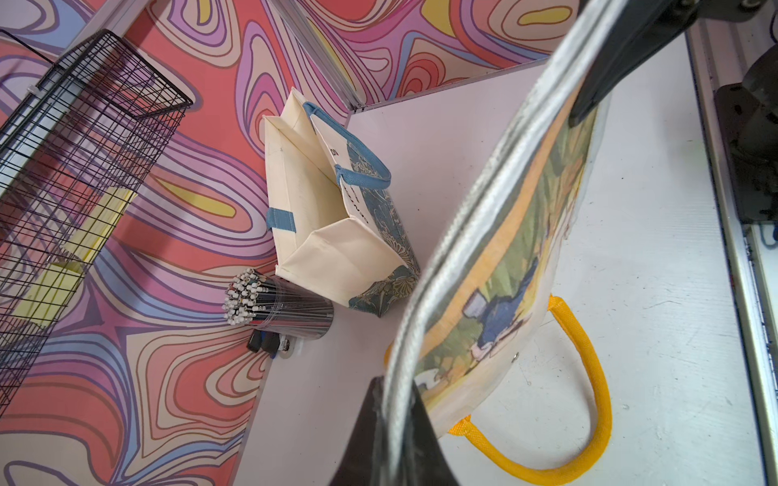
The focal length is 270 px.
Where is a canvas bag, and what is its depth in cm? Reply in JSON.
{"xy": [344, 252], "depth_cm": 35.4}
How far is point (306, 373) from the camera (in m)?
0.54
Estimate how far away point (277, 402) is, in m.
0.55
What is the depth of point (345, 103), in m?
0.82
